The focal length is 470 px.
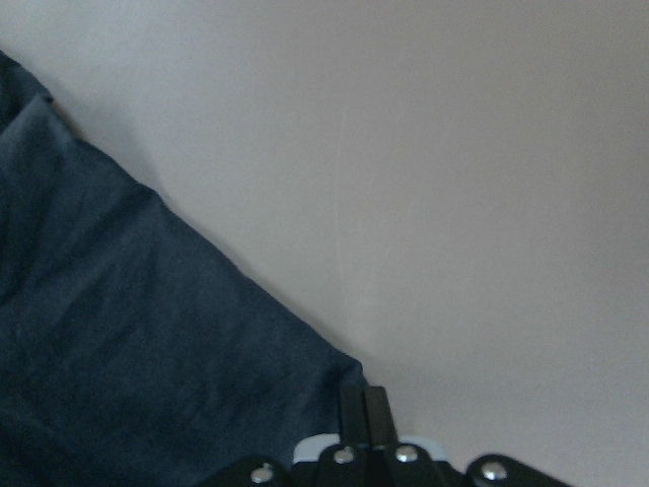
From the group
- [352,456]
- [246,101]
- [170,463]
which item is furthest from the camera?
[246,101]

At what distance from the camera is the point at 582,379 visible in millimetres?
164

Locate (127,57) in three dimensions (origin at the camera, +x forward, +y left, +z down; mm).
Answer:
(233, 99, -92)

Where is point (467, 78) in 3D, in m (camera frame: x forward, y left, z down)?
(0.215, -0.065, -0.075)

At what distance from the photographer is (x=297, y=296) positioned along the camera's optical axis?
181 millimetres

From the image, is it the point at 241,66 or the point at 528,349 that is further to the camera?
the point at 241,66

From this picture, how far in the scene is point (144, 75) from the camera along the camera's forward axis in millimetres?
229

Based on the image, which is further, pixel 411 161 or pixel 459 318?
pixel 411 161

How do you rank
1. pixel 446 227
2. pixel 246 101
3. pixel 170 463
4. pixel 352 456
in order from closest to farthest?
pixel 352 456 < pixel 170 463 < pixel 446 227 < pixel 246 101

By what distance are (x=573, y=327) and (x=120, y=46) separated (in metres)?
0.24

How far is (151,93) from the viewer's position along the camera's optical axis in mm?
225

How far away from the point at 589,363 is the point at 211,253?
146mm

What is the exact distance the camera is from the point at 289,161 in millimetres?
204

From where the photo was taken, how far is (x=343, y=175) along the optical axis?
20.0cm

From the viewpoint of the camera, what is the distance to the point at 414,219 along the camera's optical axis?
0.623 ft

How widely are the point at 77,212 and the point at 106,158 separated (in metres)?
0.03

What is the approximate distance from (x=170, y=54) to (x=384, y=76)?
0.350 feet

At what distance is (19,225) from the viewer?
0.630ft

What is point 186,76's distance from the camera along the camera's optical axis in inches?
8.93

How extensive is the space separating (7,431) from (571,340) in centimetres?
20.7

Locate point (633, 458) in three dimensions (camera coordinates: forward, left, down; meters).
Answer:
(0.154, -0.102, 0.072)

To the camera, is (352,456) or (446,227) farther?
(446,227)

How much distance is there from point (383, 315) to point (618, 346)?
84mm
